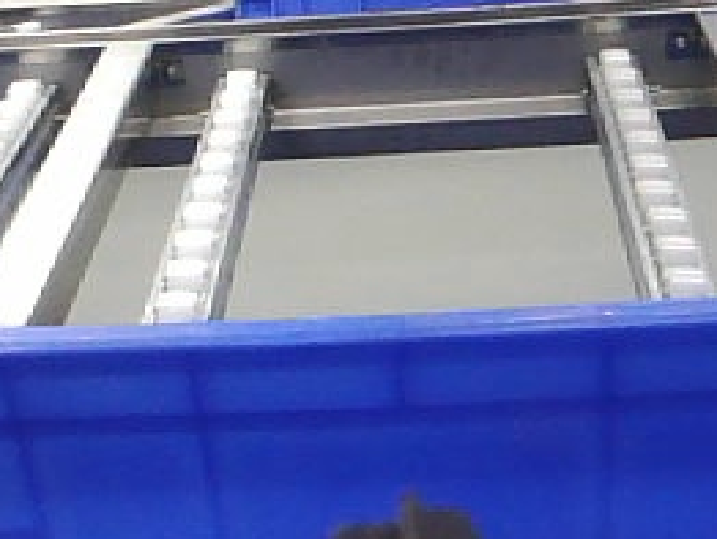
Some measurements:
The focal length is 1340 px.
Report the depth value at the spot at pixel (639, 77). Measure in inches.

Approx. 42.0 inches

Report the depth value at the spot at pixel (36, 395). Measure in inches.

Approx. 18.3 inches

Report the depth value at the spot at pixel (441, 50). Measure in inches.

Approx. 44.0 inches

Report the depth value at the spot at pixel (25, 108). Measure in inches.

Approx. 41.7 inches

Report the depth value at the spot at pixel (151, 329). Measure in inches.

Approx. 18.1 inches

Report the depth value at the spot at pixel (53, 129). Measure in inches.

Approx. 42.2 inches

